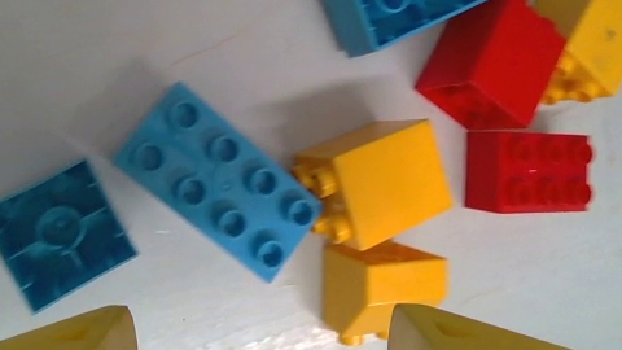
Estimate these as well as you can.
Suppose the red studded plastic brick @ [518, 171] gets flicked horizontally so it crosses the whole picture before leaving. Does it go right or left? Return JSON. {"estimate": "left"}
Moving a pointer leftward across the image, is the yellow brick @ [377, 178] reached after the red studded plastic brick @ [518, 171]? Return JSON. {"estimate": "yes"}
